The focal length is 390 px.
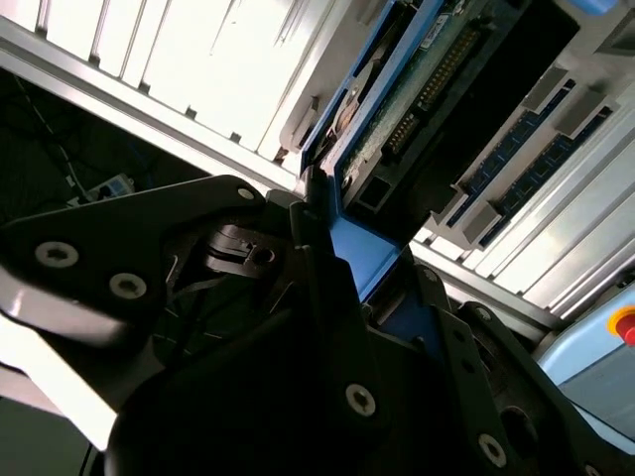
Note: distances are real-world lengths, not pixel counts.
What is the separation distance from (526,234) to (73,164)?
4.232 ft

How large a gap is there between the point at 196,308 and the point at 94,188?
53.5cm

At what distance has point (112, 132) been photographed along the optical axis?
116.4 centimetres

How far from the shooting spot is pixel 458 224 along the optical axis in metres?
0.351

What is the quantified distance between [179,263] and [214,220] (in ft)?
0.044

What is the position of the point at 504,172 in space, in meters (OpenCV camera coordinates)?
(0.159, -0.054, 0.329)

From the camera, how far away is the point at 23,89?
110.8 centimetres

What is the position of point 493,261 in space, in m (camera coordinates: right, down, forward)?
(0.173, 0.025, 0.381)

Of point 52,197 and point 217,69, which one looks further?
point 52,197

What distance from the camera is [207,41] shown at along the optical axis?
0.949 feet

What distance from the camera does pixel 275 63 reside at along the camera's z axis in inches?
11.68

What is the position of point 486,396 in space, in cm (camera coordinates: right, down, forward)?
(3.5, 3.3, 8.0)

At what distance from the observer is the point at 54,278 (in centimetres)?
6.2

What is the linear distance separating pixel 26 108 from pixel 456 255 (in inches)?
51.12

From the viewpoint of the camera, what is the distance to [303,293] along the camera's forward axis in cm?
8.6

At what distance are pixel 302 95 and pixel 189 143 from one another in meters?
0.104

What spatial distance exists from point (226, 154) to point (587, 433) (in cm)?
30.3

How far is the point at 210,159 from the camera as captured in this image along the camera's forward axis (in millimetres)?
334

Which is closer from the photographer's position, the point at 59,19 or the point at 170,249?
the point at 170,249

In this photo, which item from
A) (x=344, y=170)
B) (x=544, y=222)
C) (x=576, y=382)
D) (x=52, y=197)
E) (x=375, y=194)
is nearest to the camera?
(x=375, y=194)

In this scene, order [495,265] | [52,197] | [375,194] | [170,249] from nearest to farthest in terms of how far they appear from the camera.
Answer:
1. [170,249]
2. [375,194]
3. [495,265]
4. [52,197]

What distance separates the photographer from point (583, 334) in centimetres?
37.9

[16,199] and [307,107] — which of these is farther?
[16,199]
